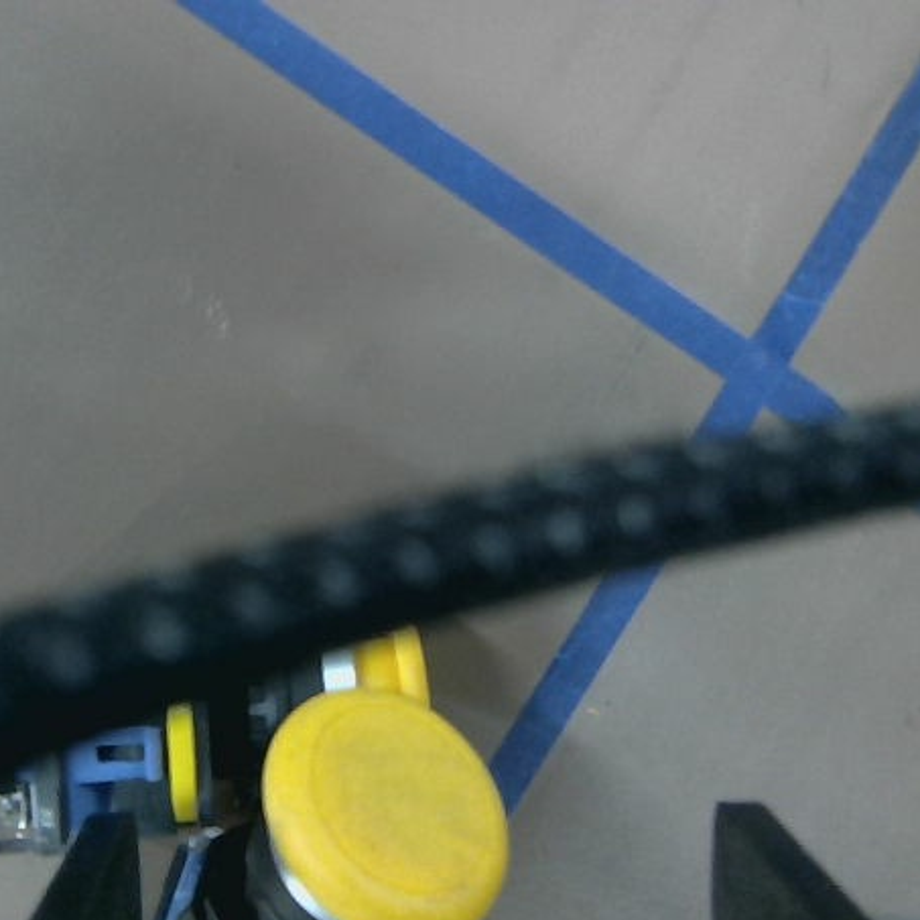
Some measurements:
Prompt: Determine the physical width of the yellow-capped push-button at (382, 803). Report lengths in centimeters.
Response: 4 centimeters.

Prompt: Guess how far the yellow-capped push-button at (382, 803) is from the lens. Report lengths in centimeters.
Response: 13 centimeters.

